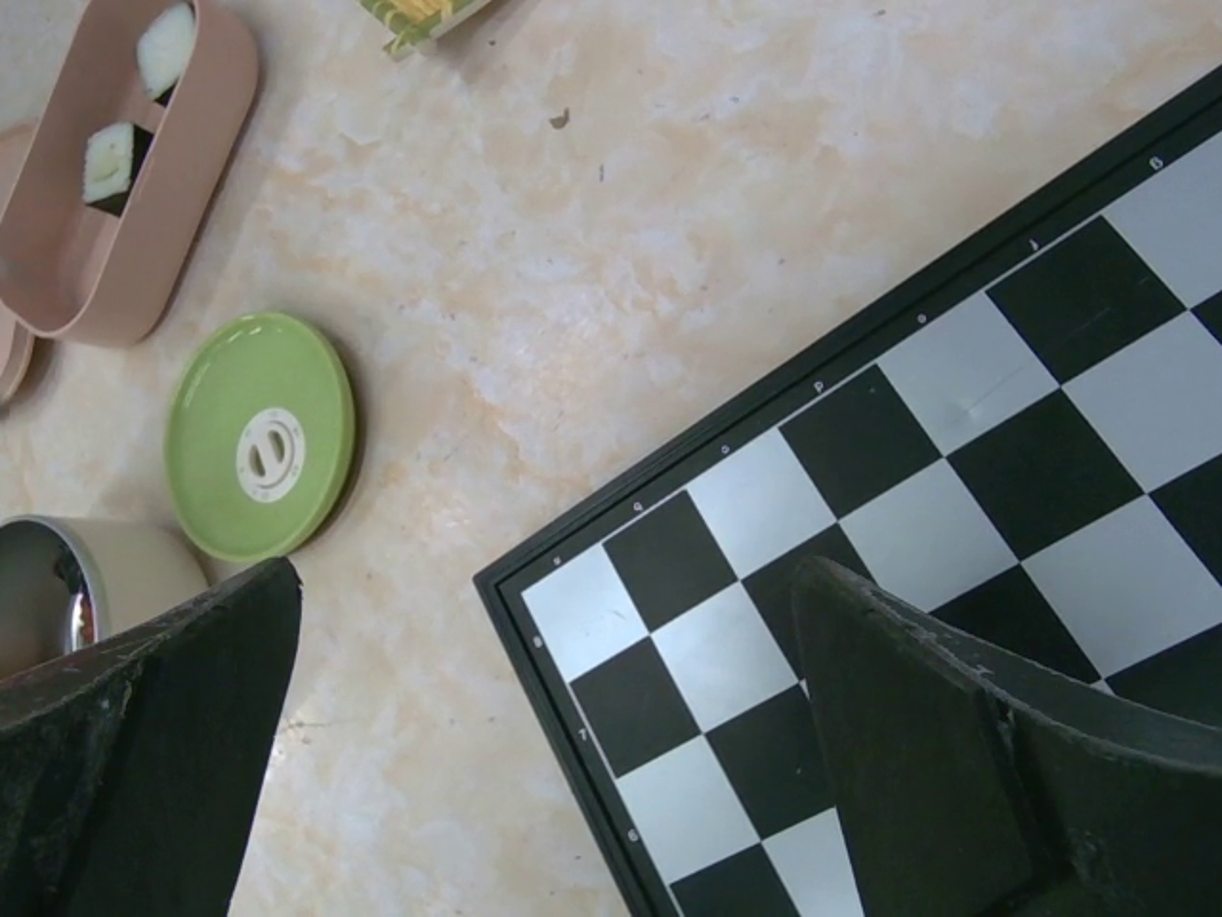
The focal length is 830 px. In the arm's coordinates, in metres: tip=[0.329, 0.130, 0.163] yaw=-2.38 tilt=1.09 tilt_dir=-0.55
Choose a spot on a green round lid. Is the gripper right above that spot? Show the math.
Green round lid: at (260, 419)
Going straight down, the gripper lands at: (727, 589)
Error right in the picture ~ -0.220 m
Error up in the picture ~ 0.078 m
Picture right, in the arm's axes = (cos(yaw), sin(yaw)) = (cos(-2.38), sin(-2.38)) = (-0.724, -0.690)
Picture up, in the arm's axes = (-sin(yaw), cos(yaw)) = (0.690, -0.724)
Move = error right * picture right + error up * picture up = -0.220 * (-0.724, -0.690) + 0.078 * (0.690, -0.724) = (0.213, 0.095) m
Target = tip + move = (0.329, 0.130) + (0.213, 0.095) = (0.542, 0.225) m
Distance to move = sqrt(0.213**2 + 0.095**2) = 0.233 m
Lined up (within 0.02 m)? 0.233 >= 0.02, so no
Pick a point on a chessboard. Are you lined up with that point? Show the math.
Chessboard: at (1064, 444)
Going straight down, the gripper lands at: (727, 589)
Error right in the picture ~ 0.097 m
Error up in the picture ~ 0.039 m
Picture right, in the arm's axes = (cos(yaw), sin(yaw)) = (cos(-2.38), sin(-2.38)) = (-0.724, -0.690)
Picture up, in the arm's axes = (-sin(yaw), cos(yaw)) = (0.690, -0.724)
Move = error right * picture right + error up * picture up = 0.097 * (-0.724, -0.690) + 0.039 * (0.690, -0.724) = (-0.043, -0.095) m
Target = tip + move = (0.329, 0.130) + (-0.043, -0.095) = (0.286, 0.035) m
Distance to move = sqrt((-0.043)**2 + (-0.095)**2) = 0.104 m
Lined up (within 0.02 m)? 0.104 >= 0.02, so no
